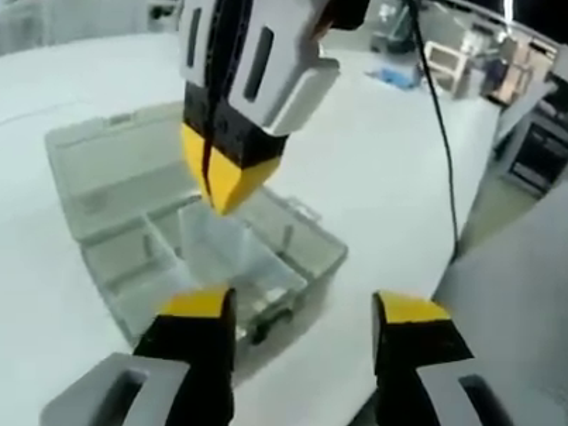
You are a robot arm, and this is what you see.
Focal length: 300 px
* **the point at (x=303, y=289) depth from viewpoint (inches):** 7.4
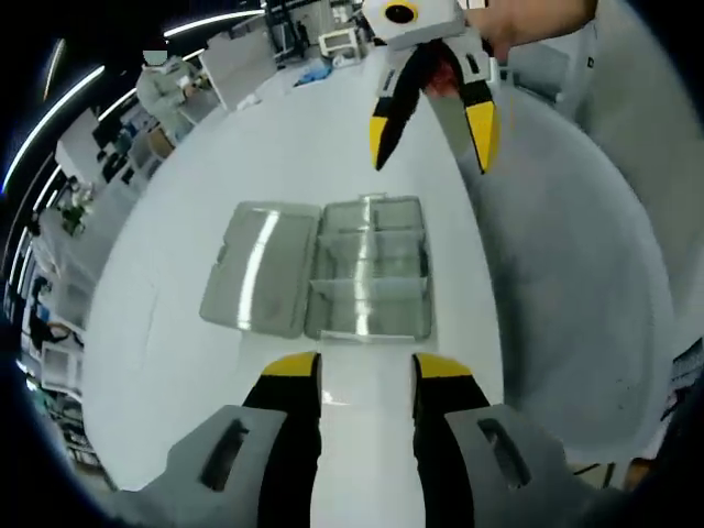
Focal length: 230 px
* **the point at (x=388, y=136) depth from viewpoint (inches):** 7.3
